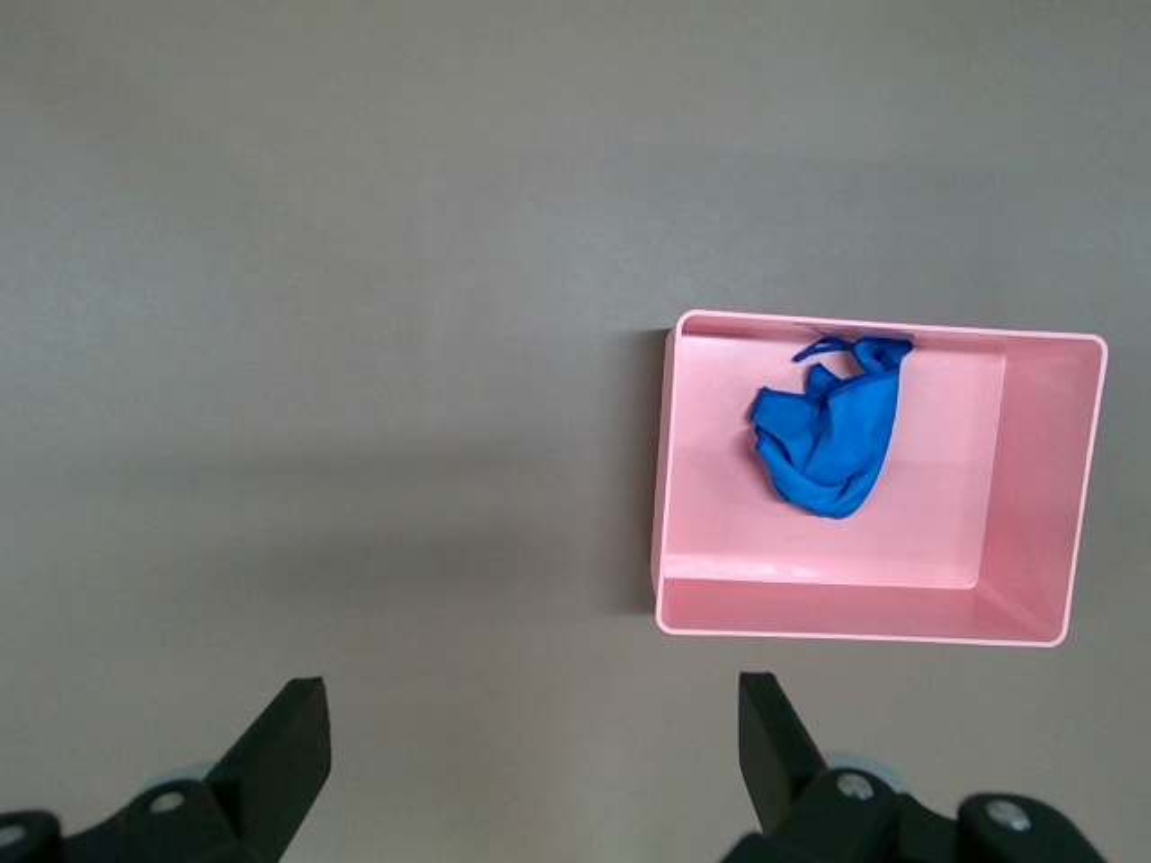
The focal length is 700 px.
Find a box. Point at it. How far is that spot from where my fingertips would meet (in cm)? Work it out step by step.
Where the fingertips would meet: at (533, 687), depth ~ 16.4 cm
Box: at (961, 547), depth ~ 62.8 cm
Forward = object depth - fingertip depth = 62.8 - 16.4 = 46.4 cm
Right of the fingertips ~ 35.8 cm
Down from the fingertips ~ 4.3 cm
Total distance = sqrt(forward**2 + right**2 + down**2) = sqrt(46.4**2 + 35.8**2 + 4.3**2) = 58.8 cm
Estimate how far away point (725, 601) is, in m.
0.581
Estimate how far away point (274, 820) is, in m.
0.123
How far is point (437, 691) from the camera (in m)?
0.631
